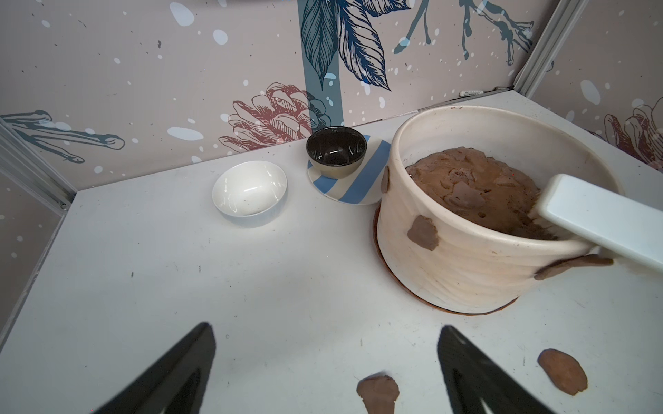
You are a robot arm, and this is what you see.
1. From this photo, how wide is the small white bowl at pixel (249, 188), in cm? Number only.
12
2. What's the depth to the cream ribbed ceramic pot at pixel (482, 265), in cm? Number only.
20
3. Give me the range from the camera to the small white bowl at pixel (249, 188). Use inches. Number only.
16
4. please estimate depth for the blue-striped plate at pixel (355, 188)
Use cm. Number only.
44
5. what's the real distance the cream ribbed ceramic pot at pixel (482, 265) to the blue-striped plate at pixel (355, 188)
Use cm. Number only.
27
